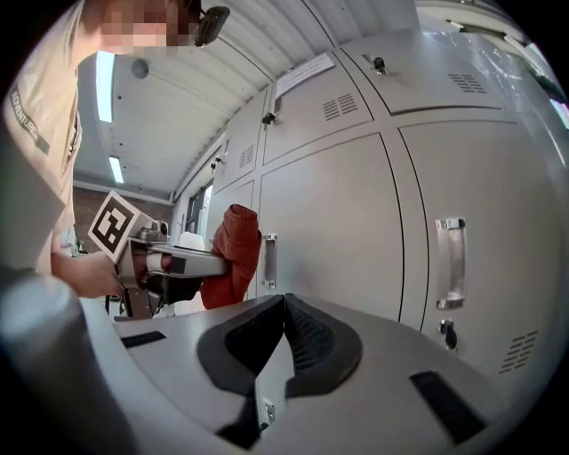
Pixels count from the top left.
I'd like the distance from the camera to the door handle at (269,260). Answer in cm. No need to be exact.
I'd estimate 26 centimetres.
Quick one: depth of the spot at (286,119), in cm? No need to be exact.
That's 29 centimetres.
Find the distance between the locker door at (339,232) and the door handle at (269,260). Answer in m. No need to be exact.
Around 0.14 metres.
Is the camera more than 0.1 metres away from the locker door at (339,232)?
Yes
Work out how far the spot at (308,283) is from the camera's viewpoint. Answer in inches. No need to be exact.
Around 8 inches.
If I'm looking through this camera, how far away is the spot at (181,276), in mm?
130 millimetres.
